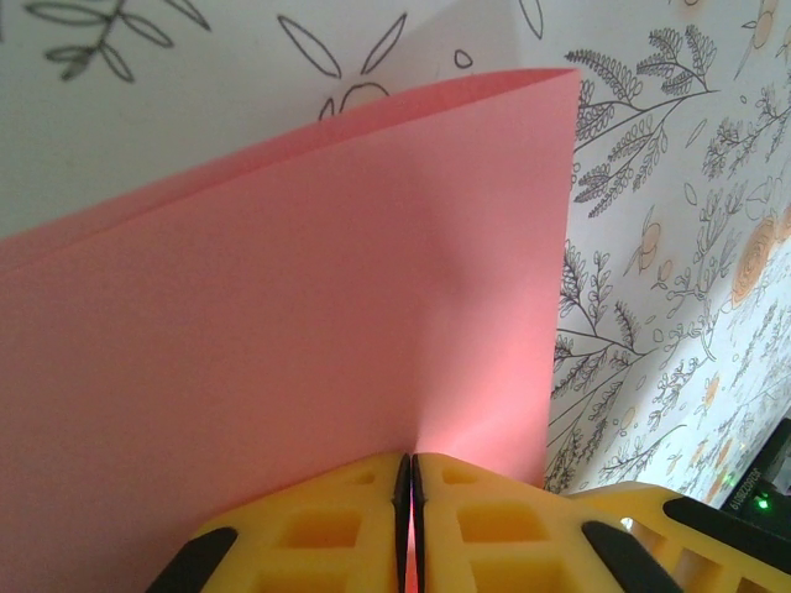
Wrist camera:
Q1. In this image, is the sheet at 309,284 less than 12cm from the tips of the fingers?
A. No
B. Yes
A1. B

